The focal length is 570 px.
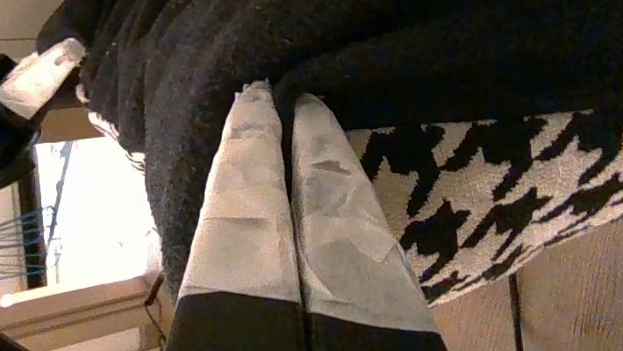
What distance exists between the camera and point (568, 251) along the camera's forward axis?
62.0 centimetres

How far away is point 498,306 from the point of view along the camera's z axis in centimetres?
69.9

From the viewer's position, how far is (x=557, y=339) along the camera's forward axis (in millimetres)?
648

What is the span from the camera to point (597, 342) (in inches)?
24.17

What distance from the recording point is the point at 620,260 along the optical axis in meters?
0.578

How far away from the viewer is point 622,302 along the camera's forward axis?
58.5 centimetres
